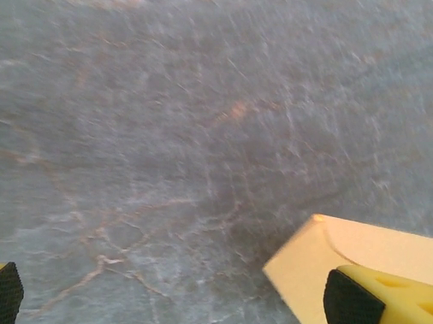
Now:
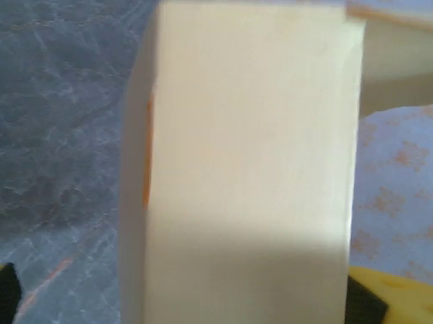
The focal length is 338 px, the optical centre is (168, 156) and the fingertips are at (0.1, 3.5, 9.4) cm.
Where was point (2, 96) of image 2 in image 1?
[251, 166]
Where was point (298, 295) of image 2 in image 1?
out of view
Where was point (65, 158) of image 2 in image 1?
[287, 238]
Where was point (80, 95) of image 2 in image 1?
[312, 177]
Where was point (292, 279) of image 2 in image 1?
out of view
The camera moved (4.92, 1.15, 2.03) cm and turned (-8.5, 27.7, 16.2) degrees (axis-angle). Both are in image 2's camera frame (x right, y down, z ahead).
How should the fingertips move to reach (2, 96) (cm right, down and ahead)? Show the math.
Match in image 1: (251, 166)
Lens distortion: small
Without the rotation = (251, 166) rotated by (8.5, -27.7, -16.2) degrees = (78, 115)
Shift in x = 78 − 2 = 76 px
Pixels from centre = 78 − 168 = -90 px
Depth = (focal length × move right − pixels from centre × move ahead) / shift = (338 × 4.92 − (-90) × 2.03) / 76 = (1662.96 − (-182.7)) / 76 = 1845.66 / 76 = 24.3 cm
Right of the camera ≈ -12.0 cm
Down from the camera ≈ -4.4 cm
Offset = (right, down, depth) − fingertips = (-12.0, -4.4, 24.3) − (0.1, 3.5, 9.4) = (-12.1, -7.9, 14.9) cm
Is that point where the fingertips would close? no
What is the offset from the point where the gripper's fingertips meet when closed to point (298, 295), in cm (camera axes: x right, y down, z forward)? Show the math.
Match in image 1: out of view, so can't triangulate
Depth by eye ≈ 7.4 cm
Right of the camera = (x − centre x) × depth / focal length = (298 − 168) × 7.4 / 338 = 2.8 cm
Down from the camera = (y − centre y) × depth / focal length = (295 − 156) × 7.4 / 338 = 3.0 cm
Offset = (right, down, depth) − fingertips = (2.8, 3.0, 7.4) − (0.1, 3.5, 9.4) = (2.7, -0.5, -2.0) cm
Is that point where the fingertips would close? maybe
